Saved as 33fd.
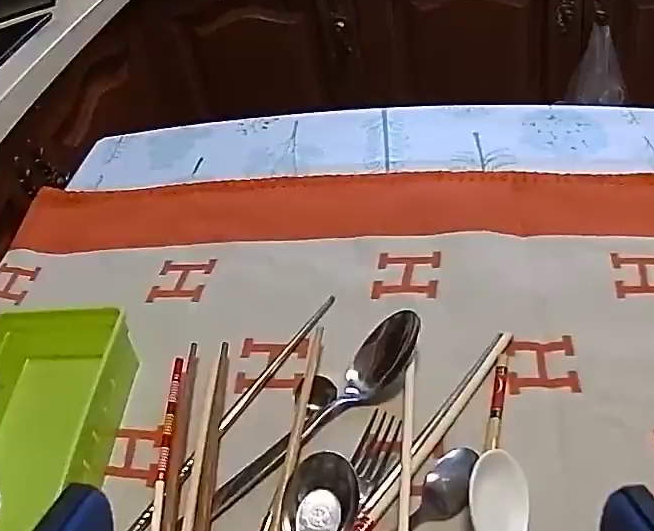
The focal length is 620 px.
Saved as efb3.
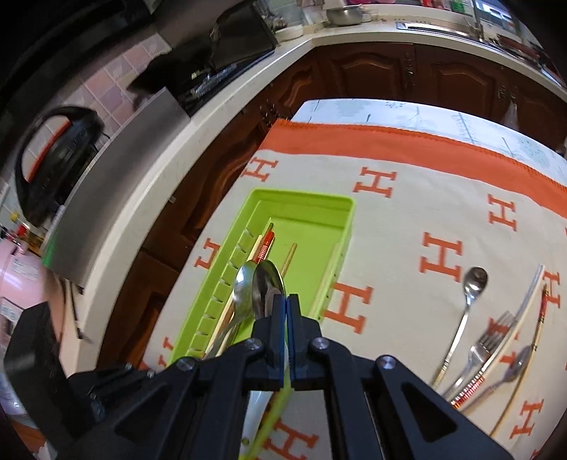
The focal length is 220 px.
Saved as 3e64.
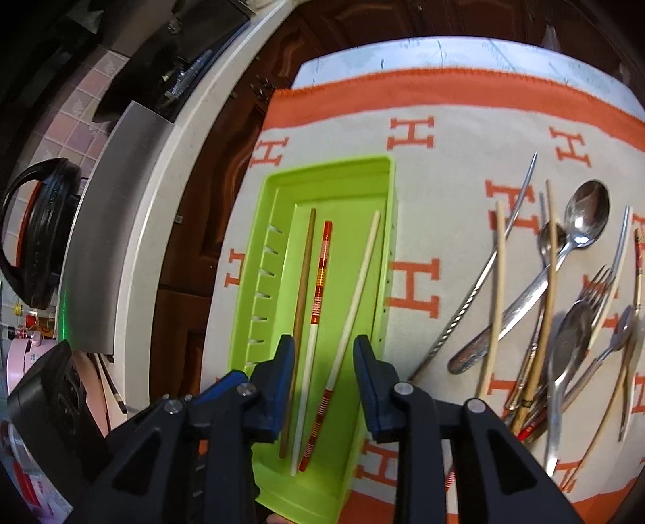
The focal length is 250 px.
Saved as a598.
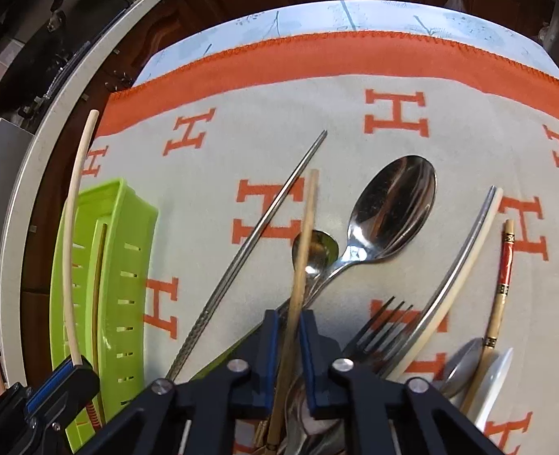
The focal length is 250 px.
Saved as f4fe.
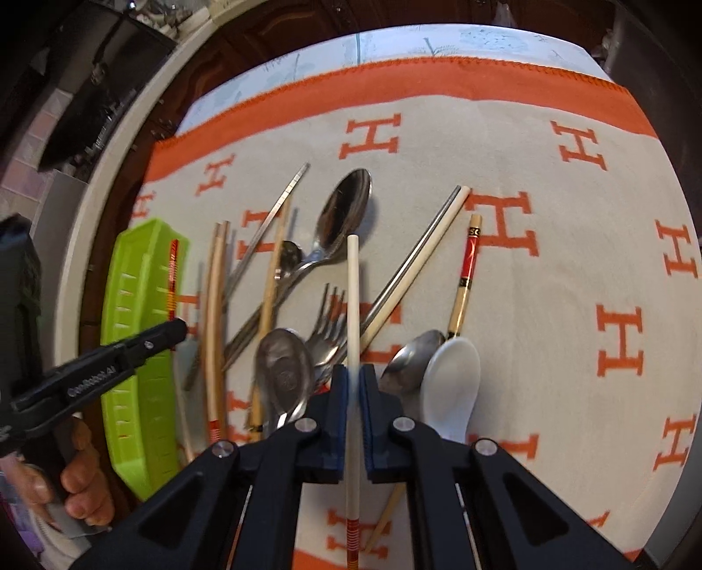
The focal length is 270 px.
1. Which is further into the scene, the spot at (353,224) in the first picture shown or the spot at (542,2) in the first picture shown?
The spot at (542,2) in the first picture shown.
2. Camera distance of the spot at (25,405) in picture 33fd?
Approx. 40.6 centimetres.
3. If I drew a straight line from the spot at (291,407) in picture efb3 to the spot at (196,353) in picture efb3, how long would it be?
Approx. 11.5 centimetres.
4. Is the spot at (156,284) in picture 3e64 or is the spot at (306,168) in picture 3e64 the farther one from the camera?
The spot at (156,284) in picture 3e64.
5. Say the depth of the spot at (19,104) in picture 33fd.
Approx. 63.5 centimetres.
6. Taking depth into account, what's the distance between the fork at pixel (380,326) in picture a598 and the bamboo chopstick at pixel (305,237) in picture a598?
Approx. 6.4 centimetres.
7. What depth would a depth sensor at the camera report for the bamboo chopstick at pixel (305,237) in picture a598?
Approx. 13.5 centimetres.
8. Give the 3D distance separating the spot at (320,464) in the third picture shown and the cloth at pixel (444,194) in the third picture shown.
Approx. 25.8 centimetres.
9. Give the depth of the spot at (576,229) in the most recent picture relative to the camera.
Approx. 12.4 centimetres.
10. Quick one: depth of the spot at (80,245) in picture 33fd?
Approx. 53.1 centimetres.
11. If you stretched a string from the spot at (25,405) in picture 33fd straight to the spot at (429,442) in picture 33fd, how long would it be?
Approx. 29.2 centimetres.
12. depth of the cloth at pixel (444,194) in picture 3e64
Approx. 17.8 centimetres.
